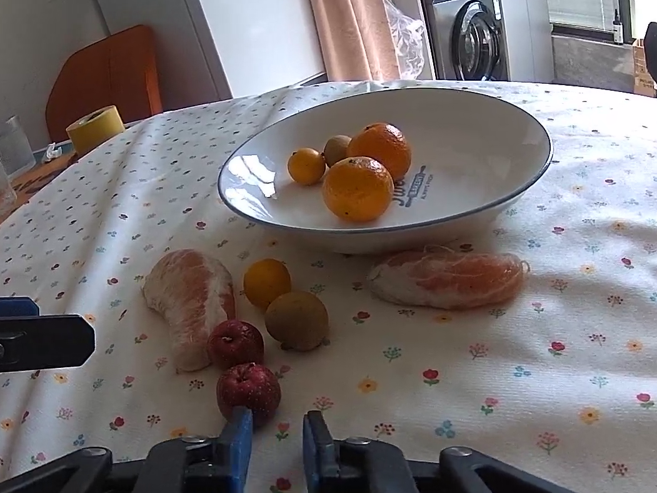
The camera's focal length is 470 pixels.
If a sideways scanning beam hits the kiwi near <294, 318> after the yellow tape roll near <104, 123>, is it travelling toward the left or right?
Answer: right
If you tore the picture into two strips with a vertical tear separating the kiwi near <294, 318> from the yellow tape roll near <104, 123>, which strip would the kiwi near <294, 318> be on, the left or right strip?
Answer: right
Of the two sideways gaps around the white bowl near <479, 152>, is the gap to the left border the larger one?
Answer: yes
